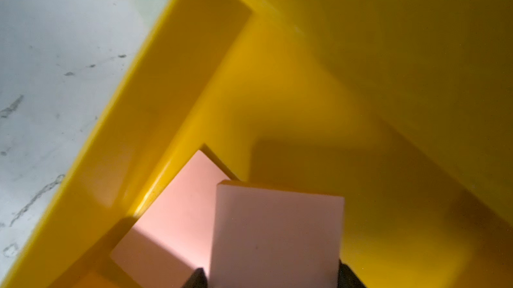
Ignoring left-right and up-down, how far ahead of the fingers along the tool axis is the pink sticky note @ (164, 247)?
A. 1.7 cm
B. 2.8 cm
B

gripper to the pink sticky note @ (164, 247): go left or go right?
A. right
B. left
B

